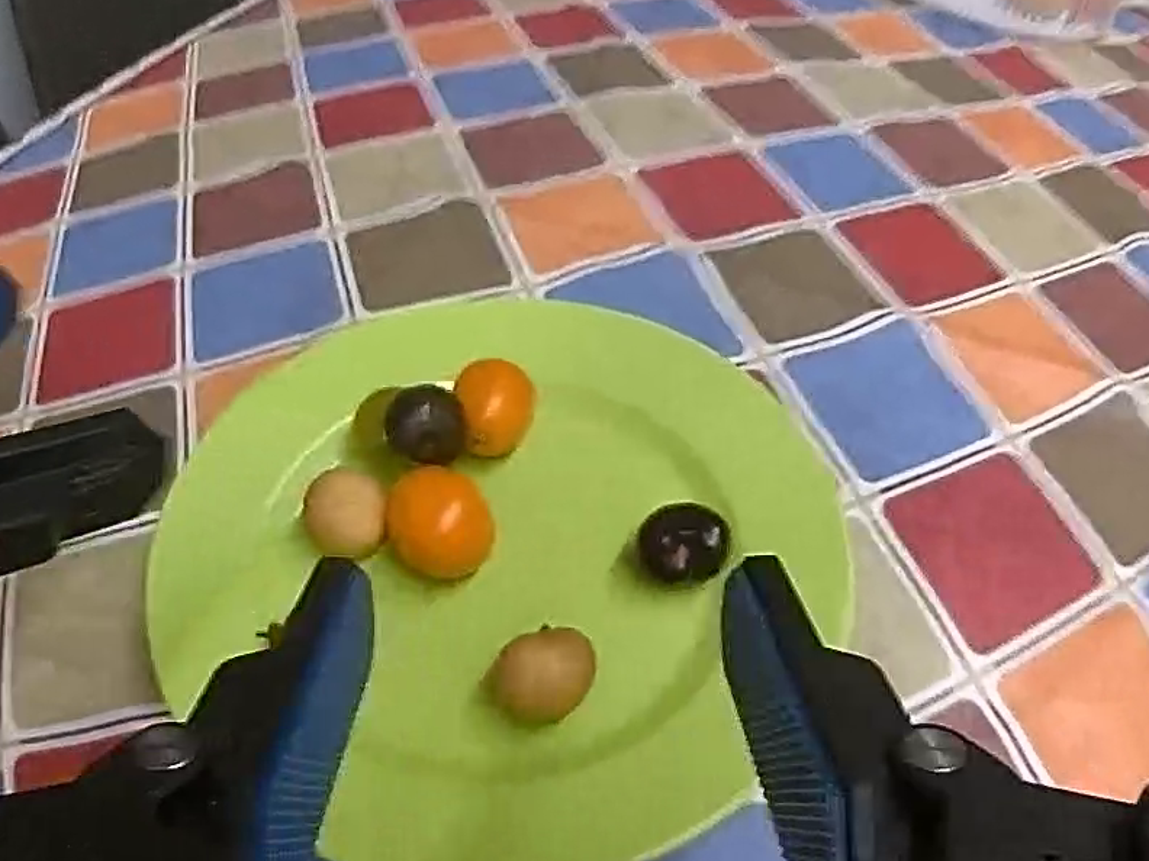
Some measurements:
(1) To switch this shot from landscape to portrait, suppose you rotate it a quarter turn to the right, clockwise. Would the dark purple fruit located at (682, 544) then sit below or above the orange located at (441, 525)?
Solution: below
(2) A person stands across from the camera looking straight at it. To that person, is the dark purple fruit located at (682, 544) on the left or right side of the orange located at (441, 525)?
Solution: left
